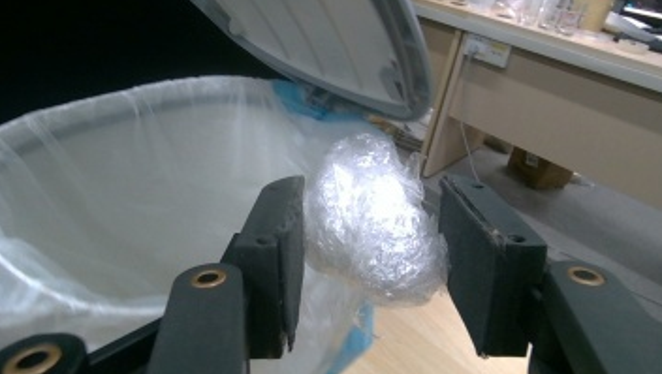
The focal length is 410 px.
Which sits further from the lens, point <258, 350> or point <527, 203>? point <527, 203>
lid visible? yes
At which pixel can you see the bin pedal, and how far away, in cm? not in the image
Can you see a ball? yes
